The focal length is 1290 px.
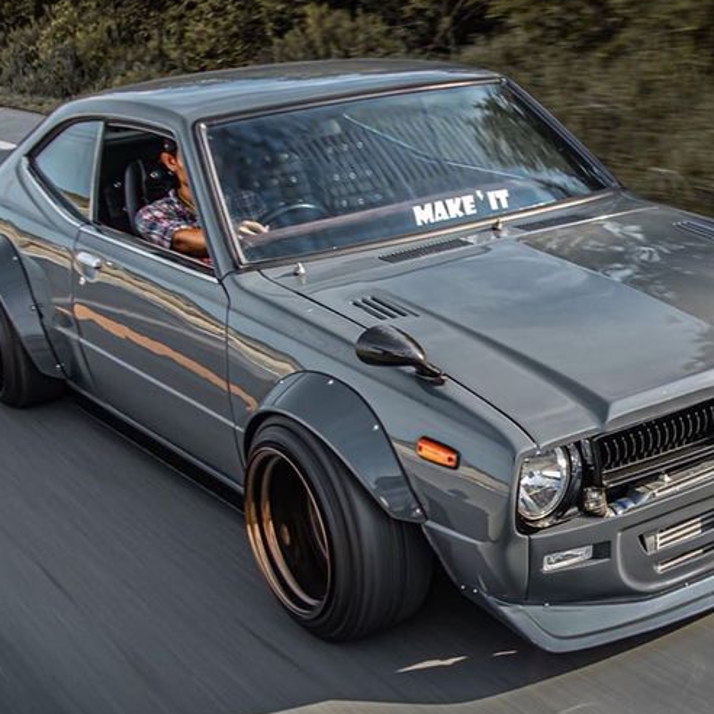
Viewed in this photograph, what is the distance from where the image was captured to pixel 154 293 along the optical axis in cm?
430

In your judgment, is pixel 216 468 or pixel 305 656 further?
pixel 216 468

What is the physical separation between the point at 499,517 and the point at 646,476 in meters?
0.40

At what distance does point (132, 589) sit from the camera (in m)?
3.93

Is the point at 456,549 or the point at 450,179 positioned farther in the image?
the point at 450,179

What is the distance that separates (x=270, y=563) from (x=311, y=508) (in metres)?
0.26

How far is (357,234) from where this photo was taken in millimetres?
4109

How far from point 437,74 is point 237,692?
2439mm

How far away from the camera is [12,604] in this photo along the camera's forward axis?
3.91 m

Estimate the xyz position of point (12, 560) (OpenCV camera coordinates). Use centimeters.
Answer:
(-109, 65, 418)

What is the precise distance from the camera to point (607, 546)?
3071 millimetres

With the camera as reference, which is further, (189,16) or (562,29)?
(189,16)

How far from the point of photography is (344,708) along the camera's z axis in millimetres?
3240

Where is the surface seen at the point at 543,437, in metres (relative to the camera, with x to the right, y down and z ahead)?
(0.42, 0.18, 2.93)

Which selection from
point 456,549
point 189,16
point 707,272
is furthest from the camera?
point 189,16

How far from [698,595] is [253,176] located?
1.93 meters

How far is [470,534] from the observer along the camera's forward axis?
306 centimetres

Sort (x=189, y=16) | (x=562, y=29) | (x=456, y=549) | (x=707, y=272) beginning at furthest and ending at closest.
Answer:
(x=189, y=16), (x=562, y=29), (x=707, y=272), (x=456, y=549)

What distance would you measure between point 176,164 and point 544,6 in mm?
7586

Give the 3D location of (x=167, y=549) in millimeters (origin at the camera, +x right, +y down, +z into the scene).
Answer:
(-602, 613, 4167)

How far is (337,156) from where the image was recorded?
4240 millimetres

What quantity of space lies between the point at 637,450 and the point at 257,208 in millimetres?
1579

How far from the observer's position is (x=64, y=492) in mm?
4687
